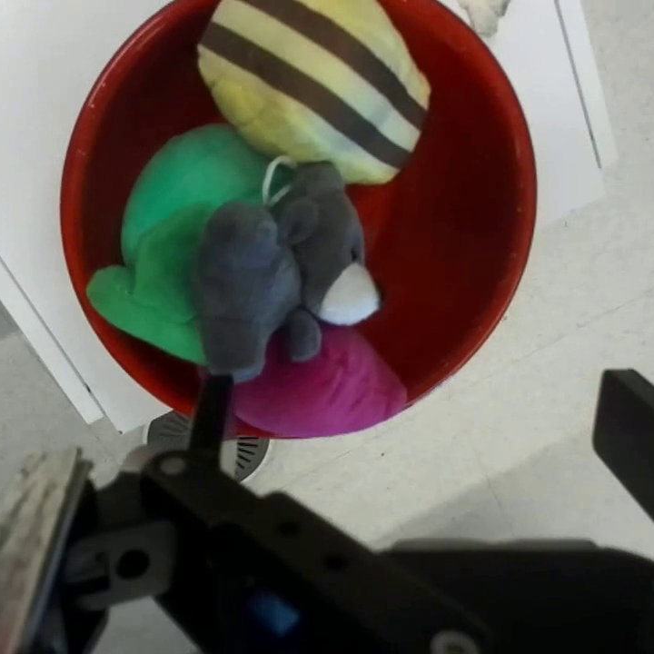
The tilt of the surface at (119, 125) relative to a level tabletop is 61°.
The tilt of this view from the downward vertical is 24°.
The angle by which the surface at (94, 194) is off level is 68°.
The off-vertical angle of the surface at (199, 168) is 41°.
